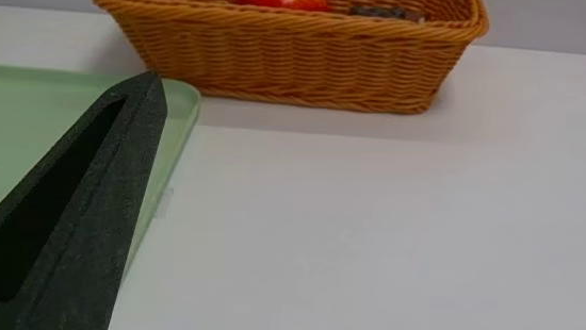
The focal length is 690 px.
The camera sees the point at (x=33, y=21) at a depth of 67.5 centimeters.
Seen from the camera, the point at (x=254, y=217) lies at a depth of 42.6 centimeters.
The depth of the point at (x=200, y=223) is 41.8 centimeters.
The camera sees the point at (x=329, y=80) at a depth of 52.9 centimeters.
